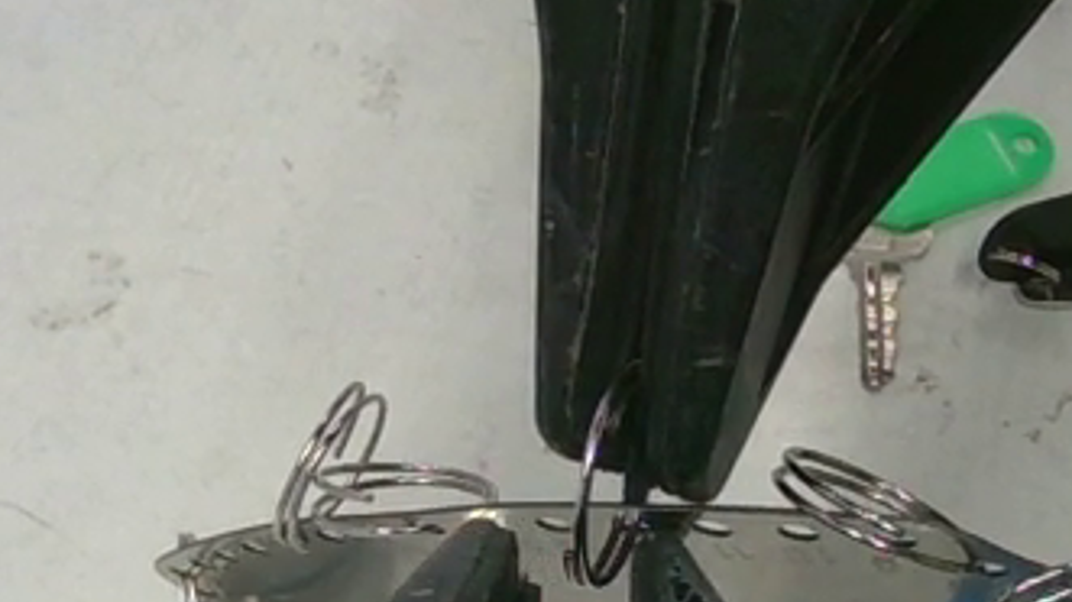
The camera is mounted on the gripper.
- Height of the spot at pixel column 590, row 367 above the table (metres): 0.152
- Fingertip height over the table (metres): 0.130
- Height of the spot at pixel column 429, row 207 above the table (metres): 0.000
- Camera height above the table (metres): 0.268
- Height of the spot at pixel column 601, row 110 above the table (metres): 0.172
